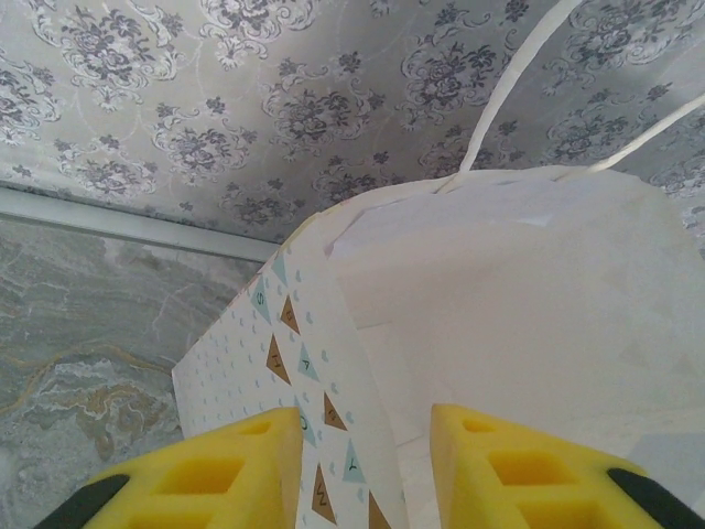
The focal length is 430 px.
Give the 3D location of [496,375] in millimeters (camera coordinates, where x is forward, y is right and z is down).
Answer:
(305, 98, 78)

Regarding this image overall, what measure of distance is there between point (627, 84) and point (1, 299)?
16.87 inches

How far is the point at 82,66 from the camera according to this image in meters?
0.234

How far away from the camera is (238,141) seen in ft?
0.961

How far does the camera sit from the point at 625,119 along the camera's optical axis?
0.280 metres

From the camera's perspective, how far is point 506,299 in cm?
29.2

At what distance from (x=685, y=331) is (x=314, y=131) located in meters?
0.241

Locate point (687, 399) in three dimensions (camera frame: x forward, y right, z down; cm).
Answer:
(21.8, 16.8, 6.9)

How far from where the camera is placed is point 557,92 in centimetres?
25.7

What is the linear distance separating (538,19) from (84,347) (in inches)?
13.90

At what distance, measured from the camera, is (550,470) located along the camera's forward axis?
6.8cm

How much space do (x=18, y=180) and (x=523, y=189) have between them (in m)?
0.361

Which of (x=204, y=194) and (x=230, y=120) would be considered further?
(x=204, y=194)

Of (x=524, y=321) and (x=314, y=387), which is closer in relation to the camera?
(x=314, y=387)

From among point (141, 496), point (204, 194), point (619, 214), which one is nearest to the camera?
point (141, 496)

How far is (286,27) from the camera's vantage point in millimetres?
216

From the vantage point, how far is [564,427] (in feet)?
0.888

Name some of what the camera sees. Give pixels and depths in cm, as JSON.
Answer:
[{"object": "bunting-patterned side wall", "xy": [297, 364], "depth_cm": 13.3}]
